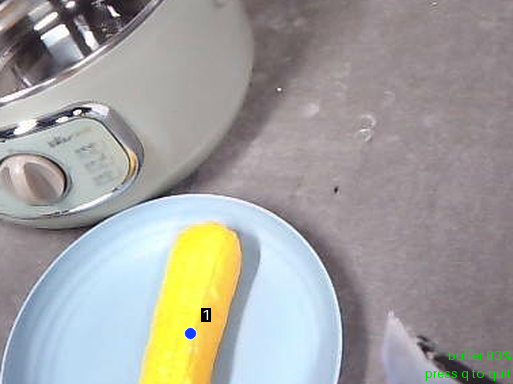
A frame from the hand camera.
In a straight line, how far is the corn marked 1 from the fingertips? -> 190 millimetres
